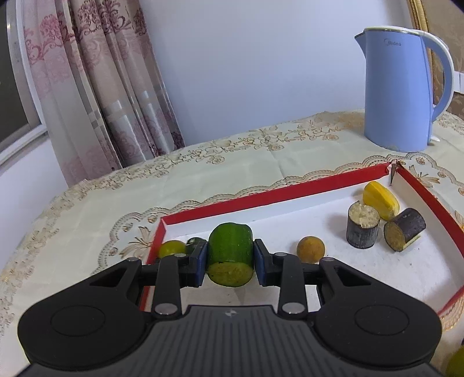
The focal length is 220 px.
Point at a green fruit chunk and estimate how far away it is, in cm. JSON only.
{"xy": [231, 240], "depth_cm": 13.8}
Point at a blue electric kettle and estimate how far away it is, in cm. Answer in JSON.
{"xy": [400, 114], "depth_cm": 28.1}
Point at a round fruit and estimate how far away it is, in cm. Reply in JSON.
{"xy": [310, 249], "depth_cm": 18.5}
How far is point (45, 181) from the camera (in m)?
0.68
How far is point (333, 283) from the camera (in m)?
0.07
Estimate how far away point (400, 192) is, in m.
0.22
